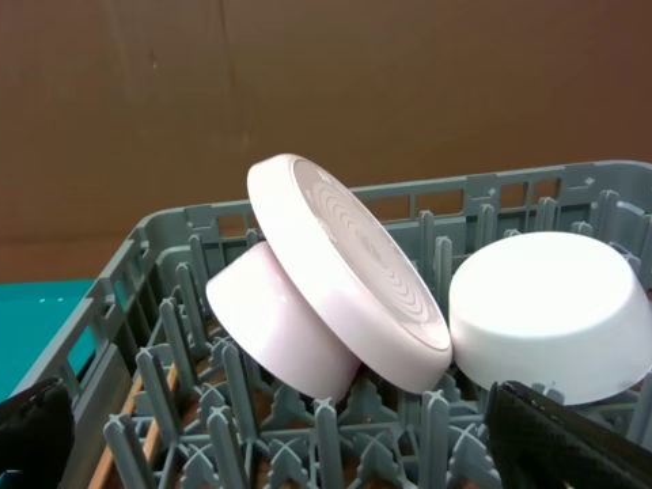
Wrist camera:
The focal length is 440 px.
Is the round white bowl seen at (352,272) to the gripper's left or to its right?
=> right
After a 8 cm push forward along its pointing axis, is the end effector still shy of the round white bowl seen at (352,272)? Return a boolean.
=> true
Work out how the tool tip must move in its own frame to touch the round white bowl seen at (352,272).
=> right by 3.5 cm, down by 3.4 cm, forward by 12.4 cm
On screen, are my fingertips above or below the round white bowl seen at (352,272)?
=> below
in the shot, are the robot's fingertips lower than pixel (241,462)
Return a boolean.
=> false
